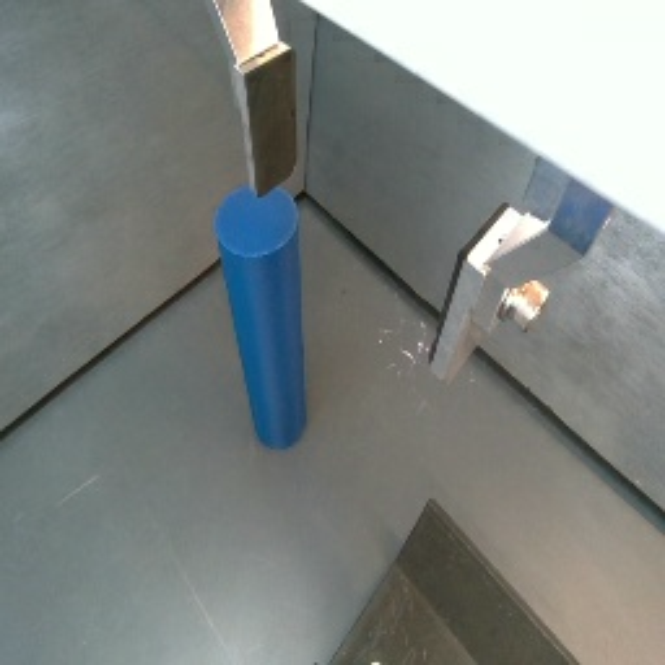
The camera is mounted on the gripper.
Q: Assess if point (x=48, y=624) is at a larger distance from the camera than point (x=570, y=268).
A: nope
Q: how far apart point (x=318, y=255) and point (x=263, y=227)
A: That's roughly 206 millimetres.
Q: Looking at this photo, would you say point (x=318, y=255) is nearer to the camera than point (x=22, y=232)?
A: nope
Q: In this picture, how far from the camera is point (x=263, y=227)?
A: Close to 194 millimetres.
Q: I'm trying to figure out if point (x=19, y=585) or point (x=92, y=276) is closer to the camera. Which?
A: Point (x=19, y=585), I think.
